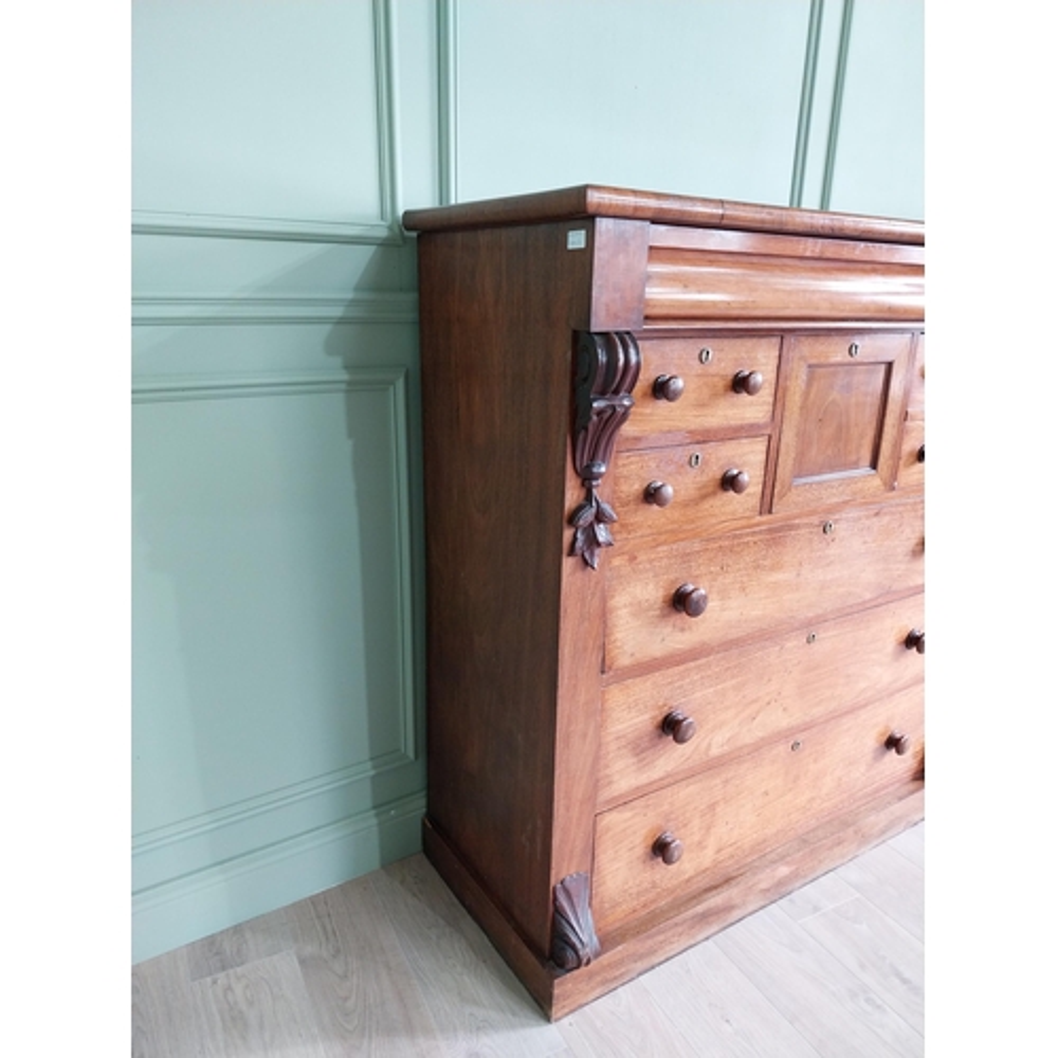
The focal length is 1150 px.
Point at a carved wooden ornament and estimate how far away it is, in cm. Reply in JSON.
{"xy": [599, 428], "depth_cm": 166.0}
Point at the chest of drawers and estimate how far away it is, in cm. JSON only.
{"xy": [665, 561], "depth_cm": 183.0}
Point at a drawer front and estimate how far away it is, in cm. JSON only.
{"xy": [750, 809], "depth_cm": 212.2}
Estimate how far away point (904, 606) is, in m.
2.213
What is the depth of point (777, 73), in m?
2.375
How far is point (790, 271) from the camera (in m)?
1.759
